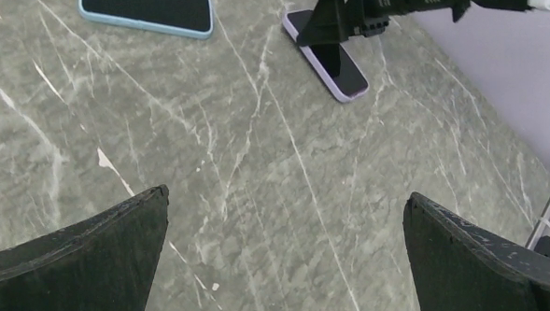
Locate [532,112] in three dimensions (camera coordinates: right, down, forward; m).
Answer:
(0.469, -0.078, 0.699)

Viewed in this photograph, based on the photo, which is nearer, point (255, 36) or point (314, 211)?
point (314, 211)

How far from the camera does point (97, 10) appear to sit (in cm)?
46.2

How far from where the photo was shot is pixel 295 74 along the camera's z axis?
55.0cm

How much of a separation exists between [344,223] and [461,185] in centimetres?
22.6

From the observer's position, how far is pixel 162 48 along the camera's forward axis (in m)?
0.486

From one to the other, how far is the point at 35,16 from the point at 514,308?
0.507 metres

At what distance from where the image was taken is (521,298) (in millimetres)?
67

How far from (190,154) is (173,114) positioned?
0.168 ft

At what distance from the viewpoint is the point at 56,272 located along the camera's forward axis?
8.5 cm

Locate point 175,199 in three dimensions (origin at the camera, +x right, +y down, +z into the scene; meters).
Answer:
(-0.099, 0.044, 0.411)

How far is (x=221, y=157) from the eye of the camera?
0.451m

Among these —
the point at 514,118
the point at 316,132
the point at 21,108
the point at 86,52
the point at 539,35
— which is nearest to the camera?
the point at 21,108

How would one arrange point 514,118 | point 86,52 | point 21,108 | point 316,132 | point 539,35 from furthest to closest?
point 514,118 > point 539,35 > point 316,132 > point 86,52 > point 21,108

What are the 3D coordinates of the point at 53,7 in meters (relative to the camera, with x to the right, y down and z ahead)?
(-0.242, -0.163, 0.454)

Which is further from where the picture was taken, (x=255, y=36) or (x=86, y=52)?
(x=255, y=36)

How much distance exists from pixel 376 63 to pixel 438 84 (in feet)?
0.417

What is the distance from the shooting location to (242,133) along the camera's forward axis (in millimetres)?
475

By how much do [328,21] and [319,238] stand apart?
0.268 m

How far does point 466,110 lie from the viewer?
66.9 centimetres

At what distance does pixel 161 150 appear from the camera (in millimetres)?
428

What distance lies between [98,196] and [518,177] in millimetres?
627

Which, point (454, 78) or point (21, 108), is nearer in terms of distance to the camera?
point (21, 108)
